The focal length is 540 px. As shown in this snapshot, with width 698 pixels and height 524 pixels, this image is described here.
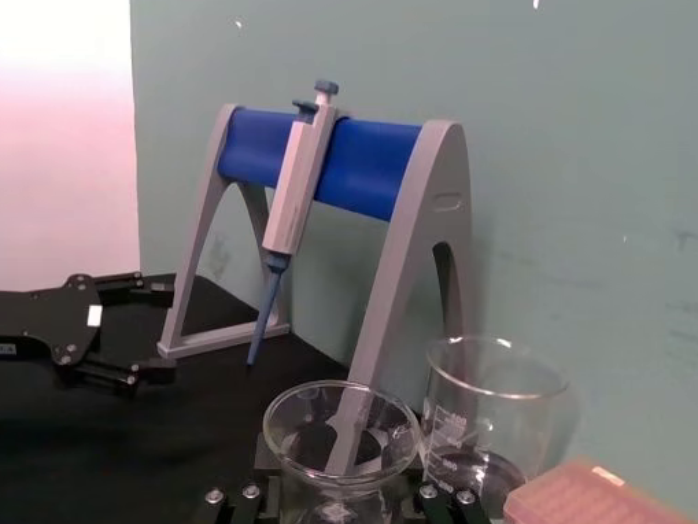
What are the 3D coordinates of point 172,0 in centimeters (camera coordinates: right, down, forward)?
(-27.6, -40.7, 83.1)

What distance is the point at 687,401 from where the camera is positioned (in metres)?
0.345

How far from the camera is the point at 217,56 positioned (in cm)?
74.2

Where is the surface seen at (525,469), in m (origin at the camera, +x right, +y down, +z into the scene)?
(0.116, 0.137, 0.359)

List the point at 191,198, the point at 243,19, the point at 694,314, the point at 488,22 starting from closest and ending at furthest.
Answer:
the point at 694,314 → the point at 488,22 → the point at 243,19 → the point at 191,198

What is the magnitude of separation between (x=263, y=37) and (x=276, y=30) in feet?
0.091

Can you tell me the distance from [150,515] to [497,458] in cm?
23.6

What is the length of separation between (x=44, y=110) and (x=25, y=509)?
774mm

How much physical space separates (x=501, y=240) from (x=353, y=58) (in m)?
0.242

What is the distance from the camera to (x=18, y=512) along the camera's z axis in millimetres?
341

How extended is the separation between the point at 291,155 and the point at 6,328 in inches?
9.10

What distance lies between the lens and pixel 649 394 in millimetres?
363

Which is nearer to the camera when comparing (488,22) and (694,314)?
(694,314)

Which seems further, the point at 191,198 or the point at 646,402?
the point at 191,198

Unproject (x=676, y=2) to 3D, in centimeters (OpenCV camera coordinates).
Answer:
(18.8, -15.0, 32.8)

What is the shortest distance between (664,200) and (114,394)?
365 millimetres

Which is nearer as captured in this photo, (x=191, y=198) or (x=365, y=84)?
(x=365, y=84)

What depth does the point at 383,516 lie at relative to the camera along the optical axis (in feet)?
0.464

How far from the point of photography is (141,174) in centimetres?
102.6

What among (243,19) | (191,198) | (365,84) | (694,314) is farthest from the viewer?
(191,198)

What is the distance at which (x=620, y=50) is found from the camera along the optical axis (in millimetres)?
354

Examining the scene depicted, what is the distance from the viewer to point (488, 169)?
43.7cm

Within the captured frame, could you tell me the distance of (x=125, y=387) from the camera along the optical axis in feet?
1.090
